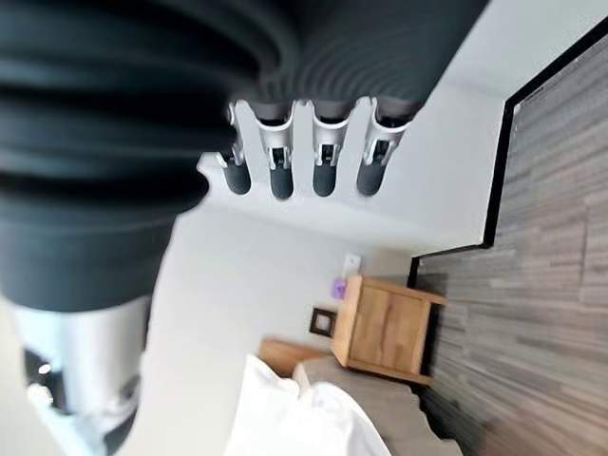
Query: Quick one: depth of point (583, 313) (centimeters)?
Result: 71.7 centimeters
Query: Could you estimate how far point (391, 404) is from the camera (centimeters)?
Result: 97.4 centimeters
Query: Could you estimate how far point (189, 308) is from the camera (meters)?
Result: 1.523 meters
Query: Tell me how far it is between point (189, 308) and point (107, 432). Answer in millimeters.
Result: 1509 millimeters
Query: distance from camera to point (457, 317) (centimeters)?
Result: 117.5 centimeters
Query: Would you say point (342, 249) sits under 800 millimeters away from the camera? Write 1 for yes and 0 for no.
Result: 0
